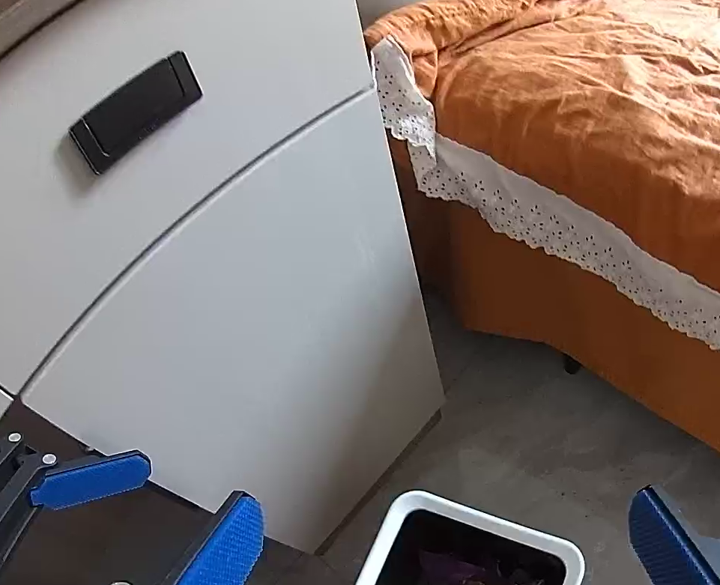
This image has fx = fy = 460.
Q: What's the spatial distance between the point at (79, 342) and the point at (120, 64)?
A) 0.16m B) 0.47m C) 0.28m D) 0.09m
A: A)
Q: Compared to the point at (446, 237), how much farther from the lens is the point at (467, 382)?
A) 0.17m B) 0.04m C) 0.36m D) 0.08m
A: A)
Q: Which is closer to where the photo was taken from, the point at (253, 528) or the point at (79, 342)?
A) the point at (79, 342) B) the point at (253, 528)
A: B)
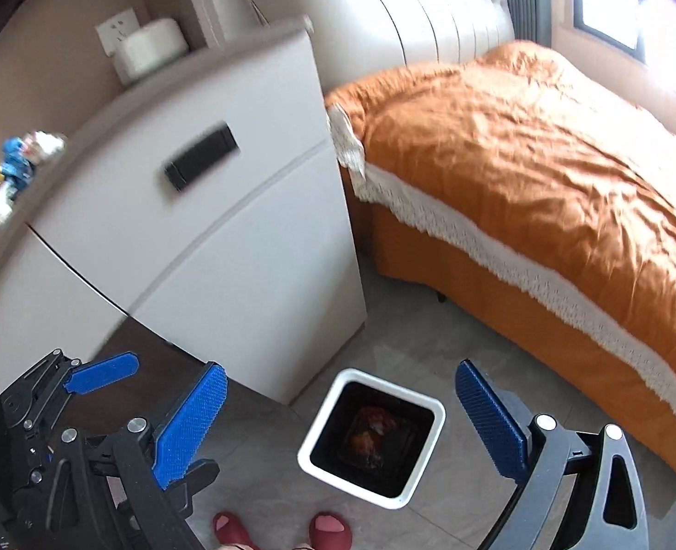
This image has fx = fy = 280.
Q: What's the spatial distance between the point at (355, 424) and the point at (456, 168)?
A) 0.62m B) 1.20m
A: A)
Q: Which is closer to where the photo was taken from, the point at (529, 131) or the point at (355, 424)?
A) the point at (529, 131) B) the point at (355, 424)
A: A)
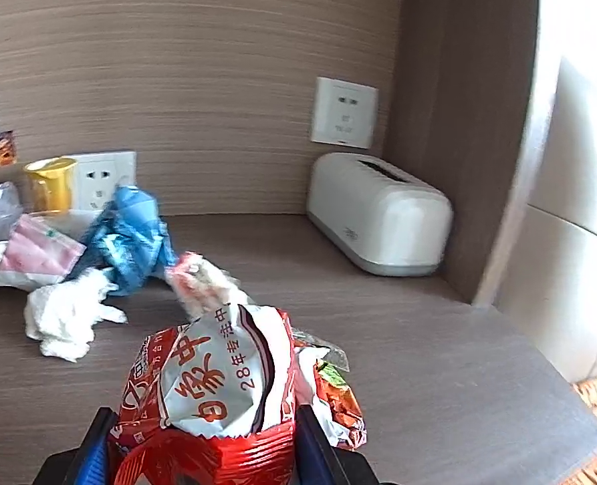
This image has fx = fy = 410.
Q: What's the spatial distance between the point at (112, 385) and the point at (220, 135)?
A) 0.33m B) 0.15m
A: A)
Q: Which is closer to where the photo was taken from, the point at (493, 189) or the point at (220, 135)?
A) the point at (493, 189) B) the point at (220, 135)
A: A)
